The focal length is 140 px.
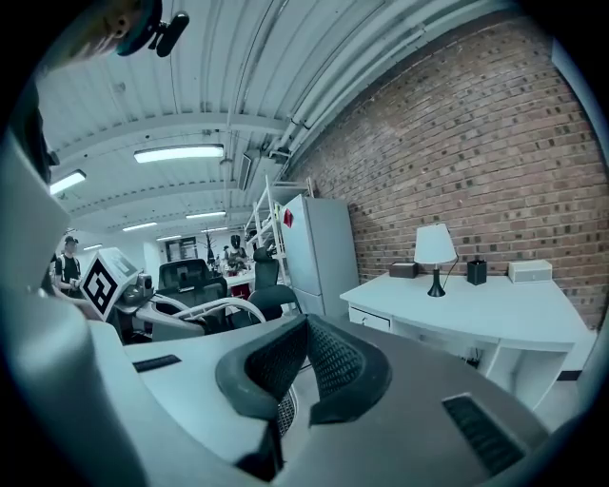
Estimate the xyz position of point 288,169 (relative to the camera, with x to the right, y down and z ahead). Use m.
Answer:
(-0.340, -1.406, 2.549)

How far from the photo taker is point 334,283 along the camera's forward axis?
49.66 inches

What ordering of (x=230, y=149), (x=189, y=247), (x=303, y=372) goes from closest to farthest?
1. (x=303, y=372)
2. (x=230, y=149)
3. (x=189, y=247)

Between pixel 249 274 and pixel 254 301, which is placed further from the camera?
pixel 249 274

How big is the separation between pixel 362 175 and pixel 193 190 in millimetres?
3523

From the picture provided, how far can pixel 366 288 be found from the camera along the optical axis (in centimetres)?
96.0

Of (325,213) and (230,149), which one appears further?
(230,149)

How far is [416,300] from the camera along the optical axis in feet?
2.049

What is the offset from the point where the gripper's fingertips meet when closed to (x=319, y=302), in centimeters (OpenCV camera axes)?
(11.5, 46.0, 107.0)

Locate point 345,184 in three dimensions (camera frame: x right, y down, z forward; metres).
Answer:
(0.434, -0.656, 1.488)

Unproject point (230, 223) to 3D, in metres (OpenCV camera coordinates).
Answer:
(-2.581, -0.691, 4.523)

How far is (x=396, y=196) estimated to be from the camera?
3.425 ft

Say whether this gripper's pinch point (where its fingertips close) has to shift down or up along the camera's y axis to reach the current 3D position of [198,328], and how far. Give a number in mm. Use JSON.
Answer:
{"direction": "down", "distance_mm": 69}

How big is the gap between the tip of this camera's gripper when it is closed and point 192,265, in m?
0.944

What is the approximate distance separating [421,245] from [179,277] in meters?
1.316

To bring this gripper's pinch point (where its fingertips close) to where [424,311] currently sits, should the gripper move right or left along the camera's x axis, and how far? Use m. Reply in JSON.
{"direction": "right", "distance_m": 0.545}

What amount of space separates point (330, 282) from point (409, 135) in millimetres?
1386

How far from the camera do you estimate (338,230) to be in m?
1.332

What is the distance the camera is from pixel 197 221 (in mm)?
4191

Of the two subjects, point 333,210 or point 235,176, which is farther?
point 235,176

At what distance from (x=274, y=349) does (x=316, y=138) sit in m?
2.292

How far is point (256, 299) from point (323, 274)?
0.618 metres

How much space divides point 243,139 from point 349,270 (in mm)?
2485

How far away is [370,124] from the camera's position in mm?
1059

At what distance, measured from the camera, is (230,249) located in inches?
100.95

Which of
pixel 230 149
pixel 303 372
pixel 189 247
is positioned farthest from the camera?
pixel 189 247

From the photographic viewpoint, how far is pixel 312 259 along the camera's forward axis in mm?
1164
